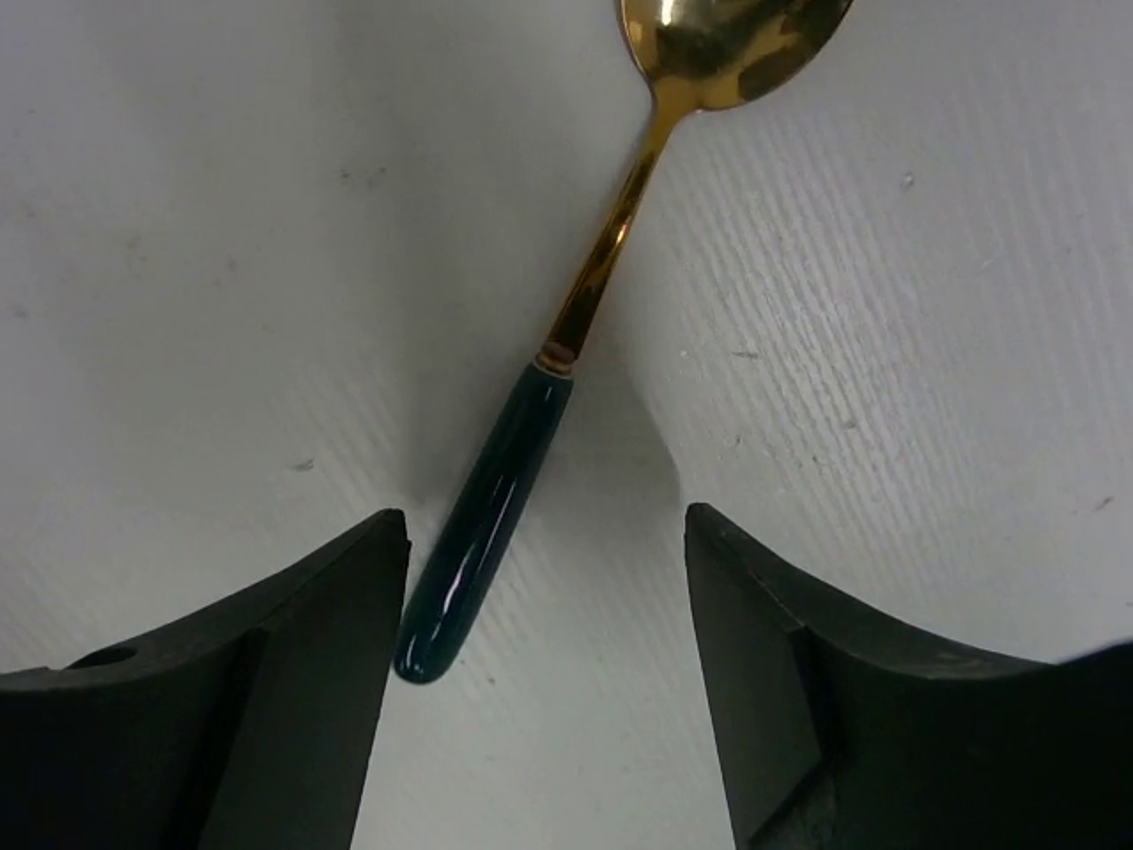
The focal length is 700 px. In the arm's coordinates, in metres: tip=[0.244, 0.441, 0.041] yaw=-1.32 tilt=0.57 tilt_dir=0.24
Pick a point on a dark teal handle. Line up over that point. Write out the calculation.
Dark teal handle: at (450, 592)
Where the gripper would land: (547, 496)
Error right in the image ≈ -0.023 m
Error up in the image ≈ -0.020 m
Image right, in the arm's axes = (cos(yaw), sin(yaw)) = (cos(-1.32), sin(-1.32)) = (0.248, -0.969)
Image up, in the arm's axes = (-sin(yaw), cos(yaw)) = (0.969, 0.248)
Move = error right × image right + error up × image up = -0.023 × (0.248, -0.969) + (-0.020) × (0.969, 0.248) = (-0.025, 0.017) m
Target = tip + move = (0.244, 0.441) + (-0.025, 0.017) = (0.219, 0.458) m
Distance to move = √((-0.025)² + 0.017²) = 0.030 m
Lined up to begin with (within 0.02 m)? 0.030 ≥ 0.02, so no
